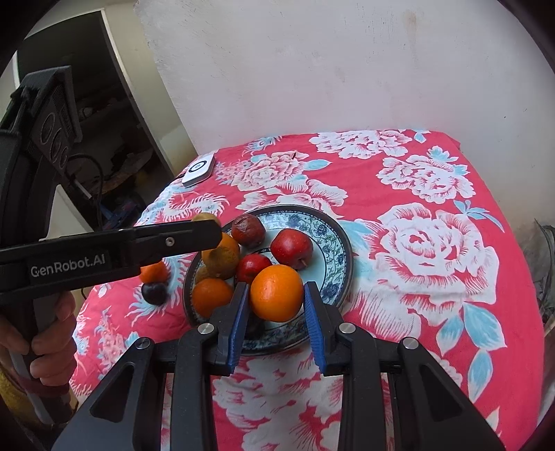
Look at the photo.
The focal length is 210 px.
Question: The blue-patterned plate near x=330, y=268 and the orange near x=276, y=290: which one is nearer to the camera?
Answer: orange

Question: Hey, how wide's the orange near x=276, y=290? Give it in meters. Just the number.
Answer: 0.029

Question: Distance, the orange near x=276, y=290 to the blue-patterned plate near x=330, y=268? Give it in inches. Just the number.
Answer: 2.6

